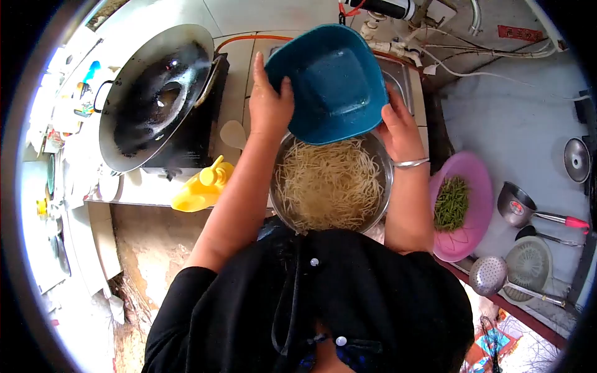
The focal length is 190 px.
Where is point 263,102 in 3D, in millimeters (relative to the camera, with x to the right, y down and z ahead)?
(-75, -136, 260)

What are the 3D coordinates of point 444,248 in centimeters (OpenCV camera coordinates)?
(42.6, 18.1, 49.9)

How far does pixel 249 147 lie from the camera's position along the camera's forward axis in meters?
0.275

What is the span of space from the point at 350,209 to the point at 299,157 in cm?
18.5

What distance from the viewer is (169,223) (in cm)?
133.4

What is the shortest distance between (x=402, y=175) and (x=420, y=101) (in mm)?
432

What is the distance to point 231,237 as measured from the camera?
0.235m

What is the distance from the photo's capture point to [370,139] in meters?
0.475

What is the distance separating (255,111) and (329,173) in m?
0.252

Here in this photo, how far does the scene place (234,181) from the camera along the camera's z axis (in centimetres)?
26.2

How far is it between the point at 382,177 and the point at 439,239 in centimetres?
33.0

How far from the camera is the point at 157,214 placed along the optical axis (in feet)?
3.985

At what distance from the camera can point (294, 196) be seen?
1.530 ft

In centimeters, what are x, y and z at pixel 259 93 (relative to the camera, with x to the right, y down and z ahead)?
(-8.3, -15.2, 25.8)

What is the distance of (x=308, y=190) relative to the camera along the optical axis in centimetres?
47.1

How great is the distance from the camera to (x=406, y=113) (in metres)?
0.251
